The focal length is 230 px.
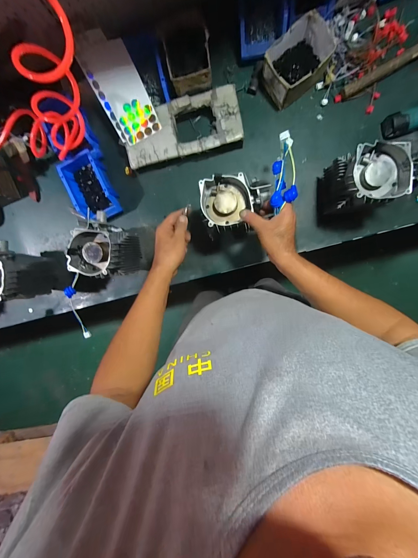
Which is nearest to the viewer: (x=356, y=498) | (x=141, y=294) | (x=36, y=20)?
(x=356, y=498)

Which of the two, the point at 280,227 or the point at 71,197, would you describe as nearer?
the point at 280,227

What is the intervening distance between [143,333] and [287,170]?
24.28 inches

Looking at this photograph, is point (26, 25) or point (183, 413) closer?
point (183, 413)

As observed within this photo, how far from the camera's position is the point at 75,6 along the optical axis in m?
0.571

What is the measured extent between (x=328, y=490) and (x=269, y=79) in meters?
0.812

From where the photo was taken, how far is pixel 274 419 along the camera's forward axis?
0.580ft

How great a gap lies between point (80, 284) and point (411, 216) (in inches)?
40.62

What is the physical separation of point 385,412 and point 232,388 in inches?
4.55

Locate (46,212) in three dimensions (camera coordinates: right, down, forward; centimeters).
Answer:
(-54.7, -22.5, 77.8)

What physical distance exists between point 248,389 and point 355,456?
8.6cm

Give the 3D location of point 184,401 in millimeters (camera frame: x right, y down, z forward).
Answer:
(-22, 113, 213)

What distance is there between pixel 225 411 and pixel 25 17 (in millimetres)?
994

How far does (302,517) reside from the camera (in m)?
0.133

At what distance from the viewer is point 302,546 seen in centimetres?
12.4

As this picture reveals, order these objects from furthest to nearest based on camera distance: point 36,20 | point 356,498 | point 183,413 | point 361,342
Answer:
point 36,20
point 361,342
point 183,413
point 356,498

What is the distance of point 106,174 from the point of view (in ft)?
2.334

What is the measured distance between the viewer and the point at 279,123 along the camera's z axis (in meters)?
0.675

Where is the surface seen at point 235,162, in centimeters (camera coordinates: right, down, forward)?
(7.8, -34.9, 69.1)

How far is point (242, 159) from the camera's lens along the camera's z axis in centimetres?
68.6

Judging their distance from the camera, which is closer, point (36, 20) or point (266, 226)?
point (266, 226)

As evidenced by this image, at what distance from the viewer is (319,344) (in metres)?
0.232

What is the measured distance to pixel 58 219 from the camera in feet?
2.587
